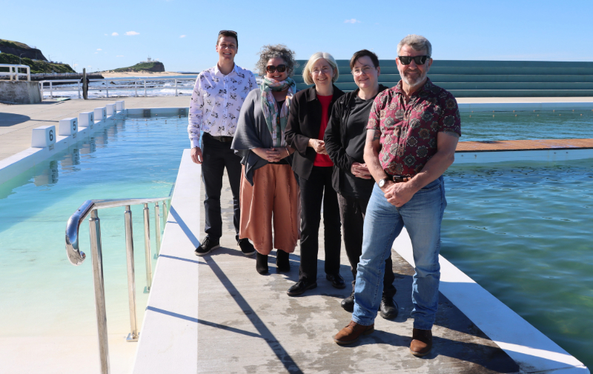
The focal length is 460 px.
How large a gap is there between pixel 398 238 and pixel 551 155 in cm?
622

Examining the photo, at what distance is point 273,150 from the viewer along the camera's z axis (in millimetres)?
3018

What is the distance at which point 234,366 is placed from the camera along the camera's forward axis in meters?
2.09

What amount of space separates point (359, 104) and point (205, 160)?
1516mm

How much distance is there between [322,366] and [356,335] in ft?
0.93

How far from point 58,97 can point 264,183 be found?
2697 centimetres

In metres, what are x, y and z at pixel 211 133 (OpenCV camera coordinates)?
(-0.64, -0.40, 3.51)

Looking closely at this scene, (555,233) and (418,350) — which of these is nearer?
(418,350)

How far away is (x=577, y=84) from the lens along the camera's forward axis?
25.6 m

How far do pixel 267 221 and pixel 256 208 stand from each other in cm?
12

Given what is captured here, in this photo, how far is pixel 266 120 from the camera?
3008mm

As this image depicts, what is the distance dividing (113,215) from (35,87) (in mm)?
17511

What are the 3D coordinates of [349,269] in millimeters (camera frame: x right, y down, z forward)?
(373, 579, 3260)

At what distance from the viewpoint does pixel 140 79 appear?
2459 centimetres

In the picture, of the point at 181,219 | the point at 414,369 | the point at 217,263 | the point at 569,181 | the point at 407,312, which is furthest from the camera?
the point at 569,181

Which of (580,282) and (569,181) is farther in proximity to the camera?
(569,181)

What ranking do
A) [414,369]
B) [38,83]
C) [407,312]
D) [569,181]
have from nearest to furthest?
[414,369] < [407,312] < [569,181] < [38,83]

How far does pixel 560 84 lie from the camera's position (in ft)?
83.8

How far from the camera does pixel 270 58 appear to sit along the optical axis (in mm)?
2969

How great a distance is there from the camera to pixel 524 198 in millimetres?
6203

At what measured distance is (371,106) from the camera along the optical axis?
8.04ft

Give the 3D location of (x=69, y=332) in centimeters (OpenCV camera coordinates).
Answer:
(-164, 105, 335)

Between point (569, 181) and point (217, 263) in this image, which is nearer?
point (217, 263)
